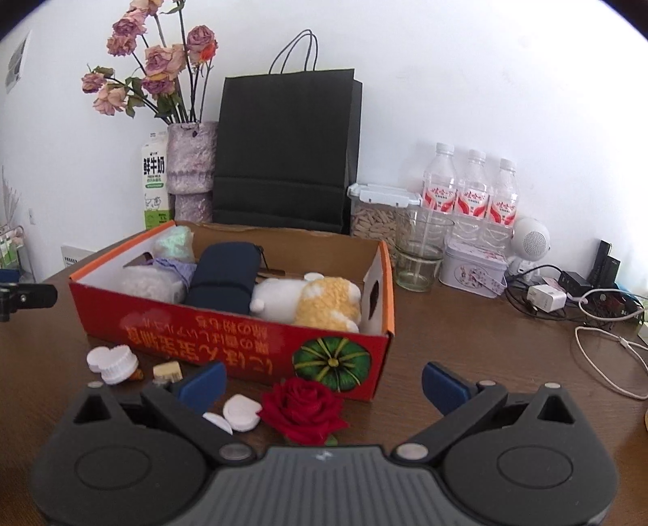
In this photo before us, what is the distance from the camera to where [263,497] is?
0.042 meters

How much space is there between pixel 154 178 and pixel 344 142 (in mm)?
446

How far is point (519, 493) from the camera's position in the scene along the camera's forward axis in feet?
0.121

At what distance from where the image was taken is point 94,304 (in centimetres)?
24.1

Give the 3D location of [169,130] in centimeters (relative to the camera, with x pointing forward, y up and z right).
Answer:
(48.8, 33.1, -31.8)

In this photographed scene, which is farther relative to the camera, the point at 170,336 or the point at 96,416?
the point at 170,336

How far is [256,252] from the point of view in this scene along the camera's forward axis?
32.6cm

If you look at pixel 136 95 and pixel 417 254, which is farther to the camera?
pixel 136 95

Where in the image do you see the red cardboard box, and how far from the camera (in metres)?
(227, 336), 0.226 metres

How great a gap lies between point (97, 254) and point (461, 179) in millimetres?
723

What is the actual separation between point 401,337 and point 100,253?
585 millimetres

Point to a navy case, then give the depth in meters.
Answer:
(224,279), 0.290 meters

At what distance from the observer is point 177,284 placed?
0.285 meters

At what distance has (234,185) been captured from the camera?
0.518 m

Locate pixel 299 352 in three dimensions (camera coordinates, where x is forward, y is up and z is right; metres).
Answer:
(0.222, -0.045, -0.019)

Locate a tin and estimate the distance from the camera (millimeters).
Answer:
(472,267), 441 millimeters

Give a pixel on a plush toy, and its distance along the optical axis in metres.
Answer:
[320,302], 0.273 metres

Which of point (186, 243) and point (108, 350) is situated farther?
point (186, 243)

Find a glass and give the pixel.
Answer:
[417,261]

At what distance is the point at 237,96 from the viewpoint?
449 mm

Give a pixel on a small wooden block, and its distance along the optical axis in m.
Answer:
(167, 370), 0.208 m

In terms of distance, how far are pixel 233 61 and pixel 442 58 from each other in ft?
1.444

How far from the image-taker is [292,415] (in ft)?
0.618
